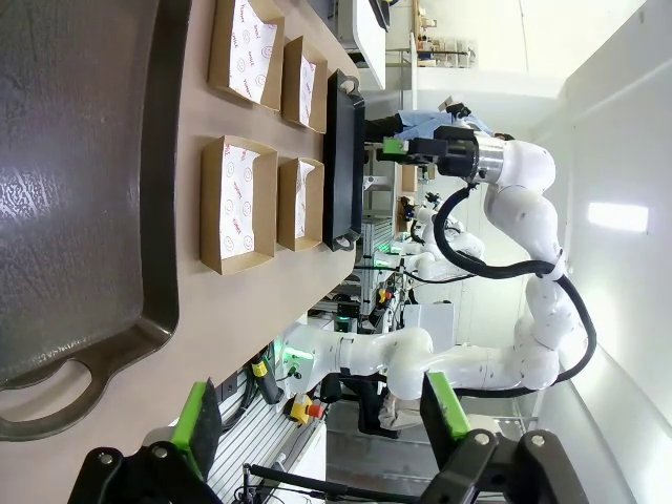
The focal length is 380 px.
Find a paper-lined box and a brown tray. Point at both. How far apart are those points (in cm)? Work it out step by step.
Paper-lined box: at (232, 249), depth ~ 45.1 cm
Brown tray: at (91, 68), depth ~ 22.0 cm
Offset across the image ~ 14.3 cm
Depth offset = 45.1 - 22.0 = 23.1 cm
Straight-line distance = sqrt(offset across the image**2 + depth offset**2) = sqrt(14.3**2 + 23.1**2) = 27.2 cm
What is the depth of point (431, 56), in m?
3.994
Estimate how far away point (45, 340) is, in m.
0.205
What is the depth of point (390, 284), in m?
2.931
